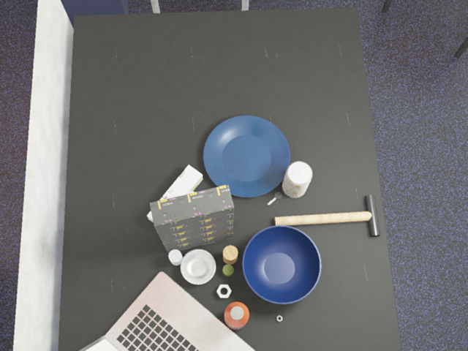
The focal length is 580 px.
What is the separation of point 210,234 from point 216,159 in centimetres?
25.2

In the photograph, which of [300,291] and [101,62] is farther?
[101,62]

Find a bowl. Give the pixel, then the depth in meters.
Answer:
[281,264], 1.503 meters

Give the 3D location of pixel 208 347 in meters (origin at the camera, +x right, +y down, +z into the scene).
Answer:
(-0.064, 0.427, 1.428)

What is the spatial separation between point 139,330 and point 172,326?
8.4 centimetres

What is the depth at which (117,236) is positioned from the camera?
5.002ft

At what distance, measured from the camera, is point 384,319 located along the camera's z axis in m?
1.467

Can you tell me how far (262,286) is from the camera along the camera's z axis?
1472 mm

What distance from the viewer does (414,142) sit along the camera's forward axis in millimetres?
2418

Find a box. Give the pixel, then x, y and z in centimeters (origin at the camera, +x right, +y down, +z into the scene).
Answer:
[194, 219], at (-8.6, 9.4, 124.0)

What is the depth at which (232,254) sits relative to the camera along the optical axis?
1445 mm

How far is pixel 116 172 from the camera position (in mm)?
1580

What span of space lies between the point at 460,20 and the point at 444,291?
48.33 inches

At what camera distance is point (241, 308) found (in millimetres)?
1333

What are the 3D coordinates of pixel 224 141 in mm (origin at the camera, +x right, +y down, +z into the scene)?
(-28, -95, 1605)

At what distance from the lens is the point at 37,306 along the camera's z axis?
1368 millimetres

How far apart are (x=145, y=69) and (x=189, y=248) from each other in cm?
54.5

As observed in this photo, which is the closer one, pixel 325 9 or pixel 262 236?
pixel 262 236

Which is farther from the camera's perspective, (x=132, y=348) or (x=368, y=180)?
(x=368, y=180)
